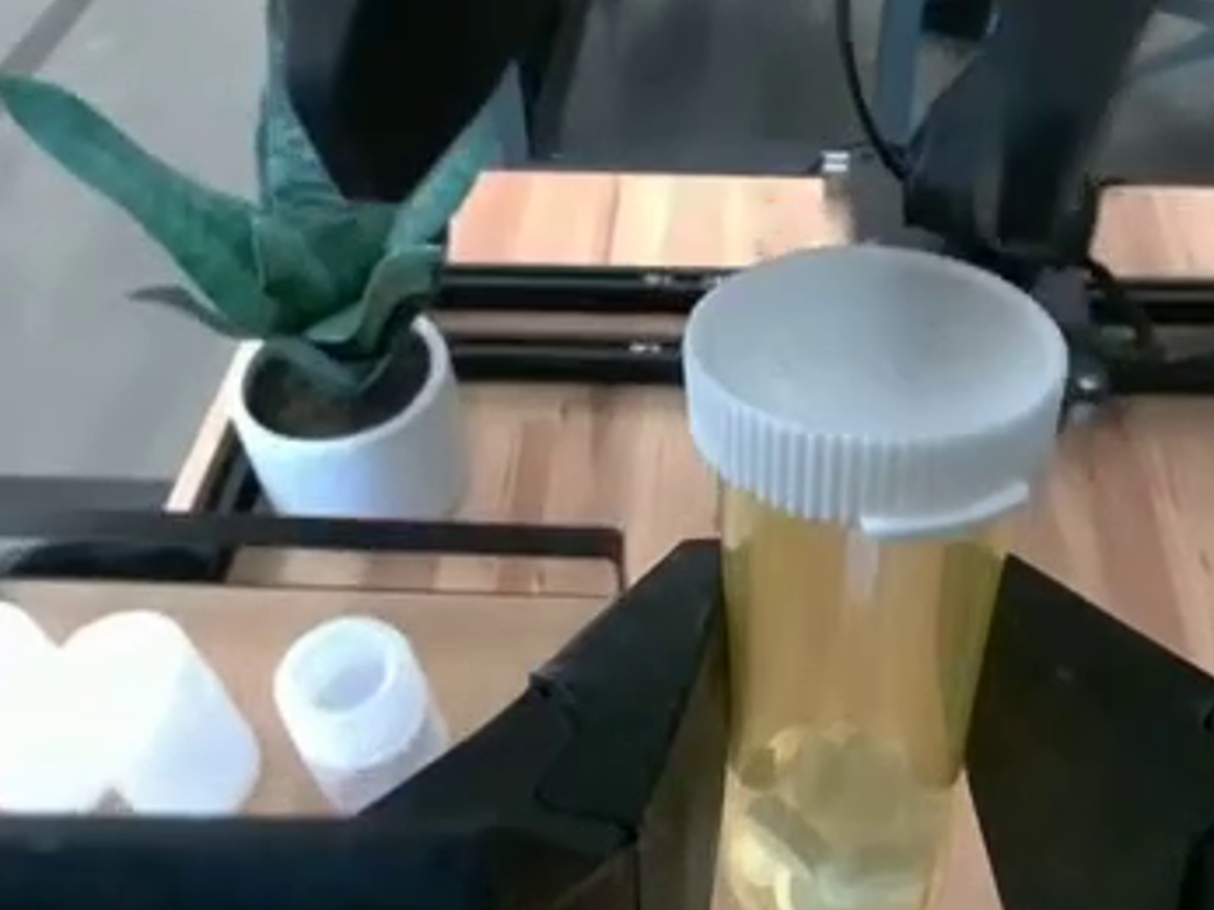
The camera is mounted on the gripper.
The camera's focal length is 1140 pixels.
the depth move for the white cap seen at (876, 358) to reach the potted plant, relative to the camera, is farther
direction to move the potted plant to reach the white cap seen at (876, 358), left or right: right
